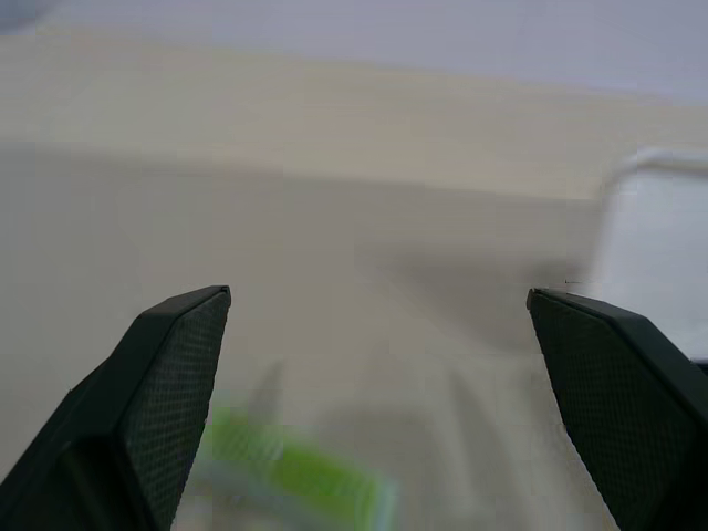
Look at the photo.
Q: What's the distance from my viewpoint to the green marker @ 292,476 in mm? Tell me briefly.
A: Somewhere near 150 millimetres.
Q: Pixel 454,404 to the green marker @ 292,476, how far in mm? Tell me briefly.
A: 71 millimetres or so.
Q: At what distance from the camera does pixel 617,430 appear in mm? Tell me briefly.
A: About 70 millimetres.
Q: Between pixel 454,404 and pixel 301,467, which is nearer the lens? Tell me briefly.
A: Pixel 301,467, I think.
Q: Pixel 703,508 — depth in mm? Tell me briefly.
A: Maybe 58 millimetres.
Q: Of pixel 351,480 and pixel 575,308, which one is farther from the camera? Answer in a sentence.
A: Pixel 351,480 is deeper.
